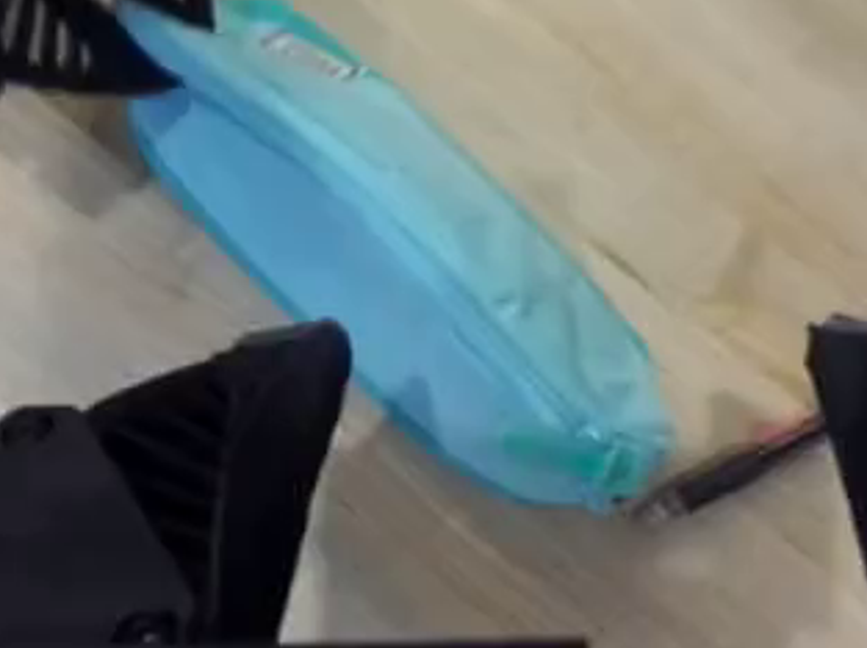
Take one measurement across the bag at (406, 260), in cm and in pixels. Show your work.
Physical size ≈ 20.7 cm
Edge pixels: (153, 12), (642, 491)
Size in pixels = √((642 − 153)² + (491 − 12)²) = 685 px
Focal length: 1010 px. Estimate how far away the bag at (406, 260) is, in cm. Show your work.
Distance = focal length × physical size ÷ size in pixels = 1010 × 20.7 ÷ 685 = 30.5 cm
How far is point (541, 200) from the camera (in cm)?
39.9
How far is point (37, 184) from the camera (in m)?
0.38
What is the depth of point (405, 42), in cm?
40.3
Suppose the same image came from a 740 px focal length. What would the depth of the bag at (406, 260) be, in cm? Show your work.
Distance = focal length × physical size ÷ size in pixels = 740 × 20.7 ÷ 685 = 22.4 cm
